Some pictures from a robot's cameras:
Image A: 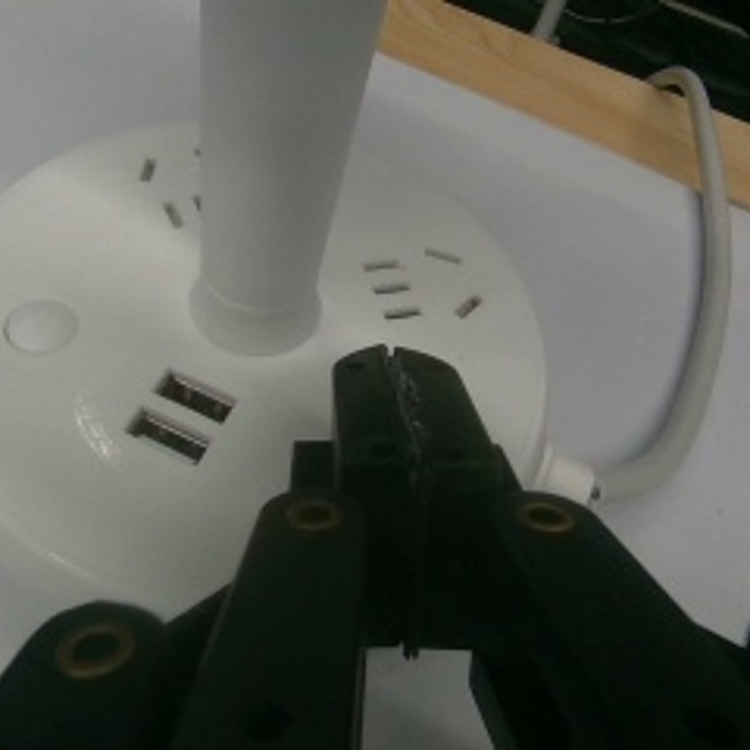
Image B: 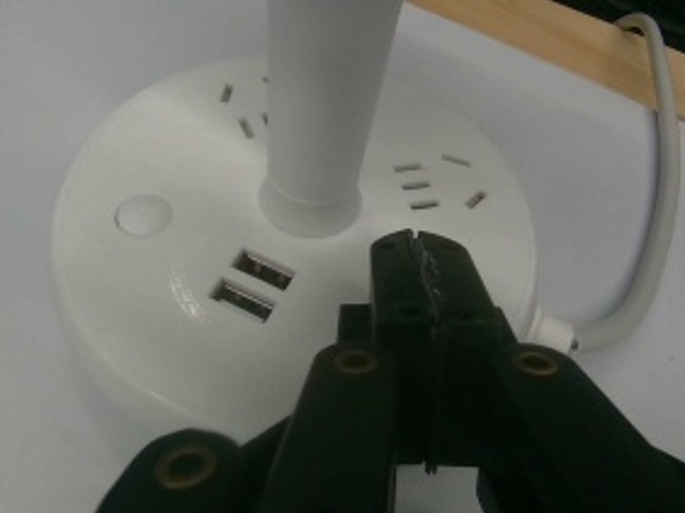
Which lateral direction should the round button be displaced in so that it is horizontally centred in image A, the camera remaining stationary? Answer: right
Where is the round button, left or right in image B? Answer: left
